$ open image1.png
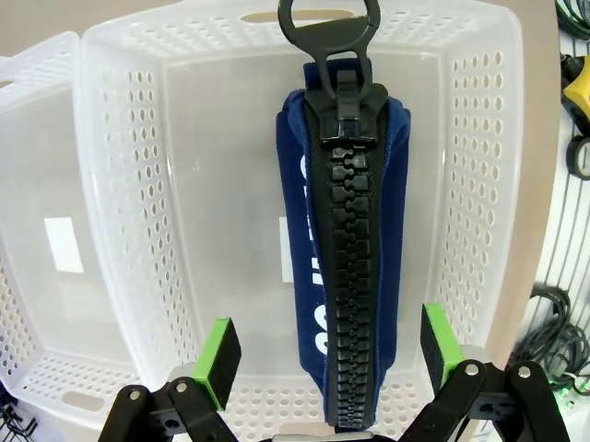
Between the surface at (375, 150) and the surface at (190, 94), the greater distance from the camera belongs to the surface at (190, 94).
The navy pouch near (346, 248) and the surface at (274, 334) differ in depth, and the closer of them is the navy pouch near (346, 248).
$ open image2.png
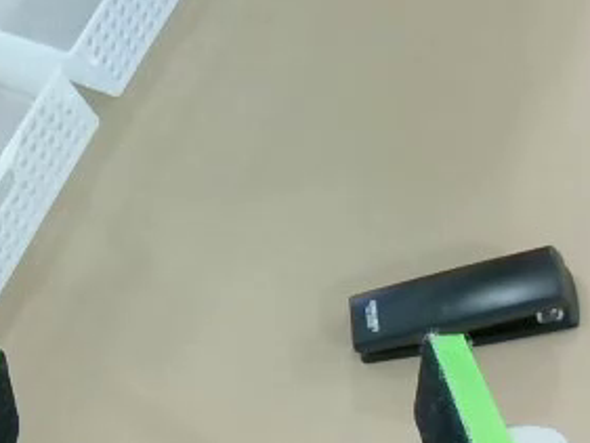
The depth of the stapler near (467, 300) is 37.0 cm.
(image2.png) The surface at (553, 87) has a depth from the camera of 44.3 cm.
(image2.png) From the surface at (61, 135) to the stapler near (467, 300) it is 30.0 cm.
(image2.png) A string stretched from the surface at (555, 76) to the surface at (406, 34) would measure 10.4 cm.
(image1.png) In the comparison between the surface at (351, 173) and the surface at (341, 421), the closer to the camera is the surface at (351, 173).
